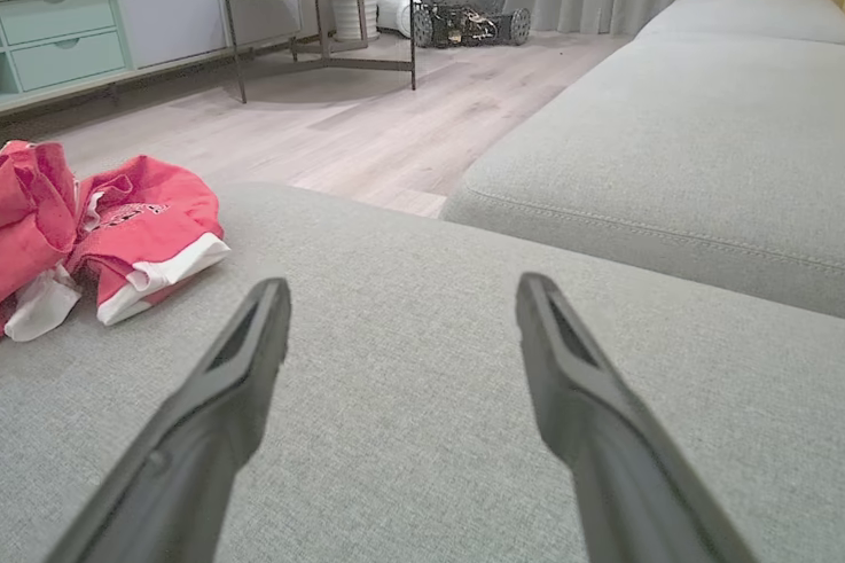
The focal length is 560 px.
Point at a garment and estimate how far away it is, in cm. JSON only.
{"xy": [151, 235], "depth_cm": 42.1}
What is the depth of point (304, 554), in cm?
23.1
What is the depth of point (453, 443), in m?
0.272
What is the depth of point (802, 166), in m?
0.597
